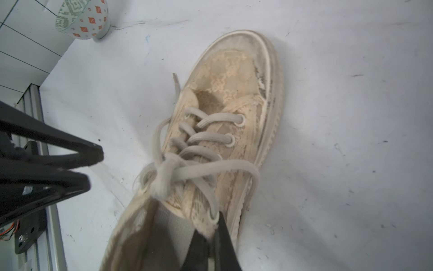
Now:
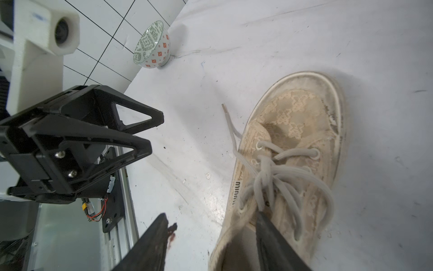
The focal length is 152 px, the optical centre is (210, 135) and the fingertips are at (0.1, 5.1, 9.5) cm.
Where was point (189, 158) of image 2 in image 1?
[128, 152]
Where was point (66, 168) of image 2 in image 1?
out of view
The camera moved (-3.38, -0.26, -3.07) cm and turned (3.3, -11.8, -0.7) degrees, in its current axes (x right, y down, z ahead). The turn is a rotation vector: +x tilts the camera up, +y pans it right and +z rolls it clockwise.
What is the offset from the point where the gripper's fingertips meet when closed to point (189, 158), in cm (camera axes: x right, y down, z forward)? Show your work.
Same point in image 1: (128, 152)
Lens distortion: small
With the camera's turn undone = (128, 152) rotated by (-3.3, 11.8, 0.7) degrees = (164, 158)
Shift in x = 164 − 189 = -25 px
Pixels from centre = 164 − 210 = -46 px
Depth = (focal length × move right − pixels from centre × move ahead) / shift = (152 × (-3.38) − (-46) × (-3.07)) / (-25) = (-513.76 − 141.22) / (-25) = -654.98 / (-25) = 26.2 cm
Right of the camera ≈ -3.5 cm
Down from the camera ≈ 3.7 cm
From the fingertips = (right, down, depth) − fingertips = (-3.5, 3.7, 26.2) − (0.1, 5.1, 9.5) = (-3.6, -1.4, 16.7) cm
Between the fingers? no
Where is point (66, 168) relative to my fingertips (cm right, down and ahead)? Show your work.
Same point in image 1: out of view, so can't triangulate
Depth ≈ 12.4 cm
Right of the camera ≈ -11.8 cm
Down from the camera ≈ 2.5 cm
From the fingertips = (right, down, depth) − fingertips = (-11.8, 2.5, 12.4) − (0.1, 5.1, 9.5) = (-11.9, -2.6, 2.9) cm
Between the fingers? no
